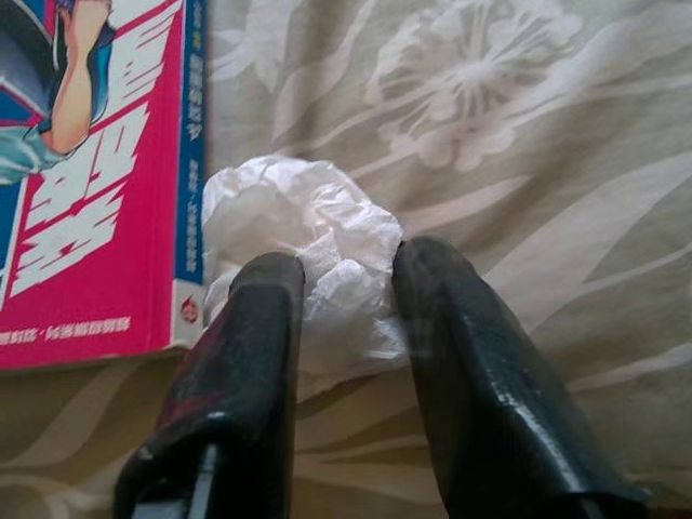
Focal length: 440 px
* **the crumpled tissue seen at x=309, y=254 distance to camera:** 4.3 inches
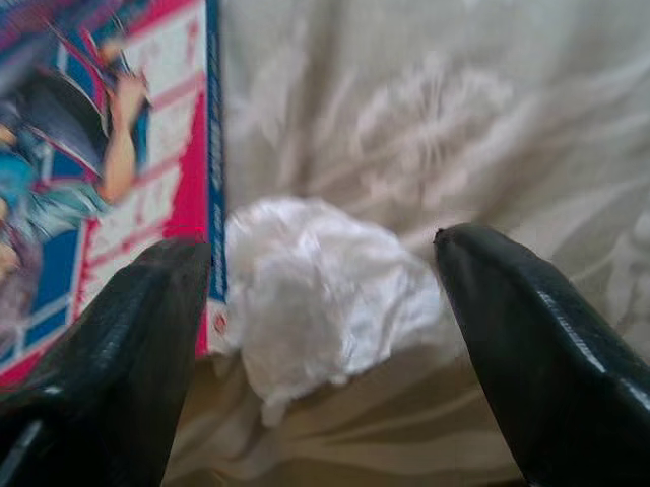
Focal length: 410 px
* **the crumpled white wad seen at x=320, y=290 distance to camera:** 4.8 inches
